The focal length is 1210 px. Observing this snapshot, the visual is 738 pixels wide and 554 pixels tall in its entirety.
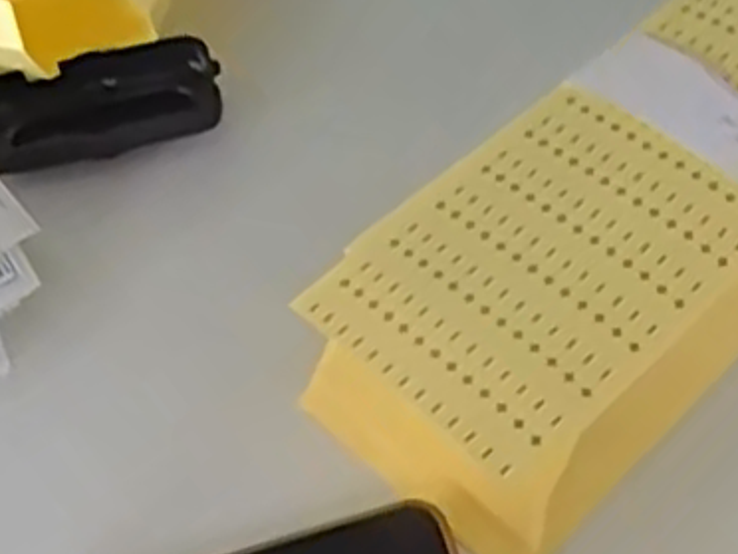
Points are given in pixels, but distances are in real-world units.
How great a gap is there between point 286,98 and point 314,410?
184 millimetres

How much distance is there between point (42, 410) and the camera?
519 millimetres

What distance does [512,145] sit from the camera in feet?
1.569

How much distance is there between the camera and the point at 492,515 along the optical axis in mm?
430

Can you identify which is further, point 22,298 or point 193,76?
point 193,76

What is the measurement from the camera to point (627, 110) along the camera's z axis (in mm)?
483

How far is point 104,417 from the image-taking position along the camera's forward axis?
54.1 cm

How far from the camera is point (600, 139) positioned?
476 millimetres

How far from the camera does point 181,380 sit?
56.1 cm

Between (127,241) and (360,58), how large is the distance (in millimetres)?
161

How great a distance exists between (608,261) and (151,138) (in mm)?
222

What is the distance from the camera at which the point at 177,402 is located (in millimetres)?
566

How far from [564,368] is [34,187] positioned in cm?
26.4

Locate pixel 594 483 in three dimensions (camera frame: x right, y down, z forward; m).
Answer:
(0.080, 0.073, 0.429)

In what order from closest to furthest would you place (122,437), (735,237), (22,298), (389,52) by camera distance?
(735,237) → (22,298) → (122,437) → (389,52)

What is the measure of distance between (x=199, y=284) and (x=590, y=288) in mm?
195

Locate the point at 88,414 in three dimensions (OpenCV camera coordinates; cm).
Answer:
(-12.1, 5.9, 53.5)

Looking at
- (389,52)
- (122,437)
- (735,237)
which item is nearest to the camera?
(735,237)

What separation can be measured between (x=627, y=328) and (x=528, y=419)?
49mm

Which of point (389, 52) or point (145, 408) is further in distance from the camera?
point (389, 52)

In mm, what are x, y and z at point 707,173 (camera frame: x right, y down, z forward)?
(130, -40, 458)

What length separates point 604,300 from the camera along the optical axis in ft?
1.414
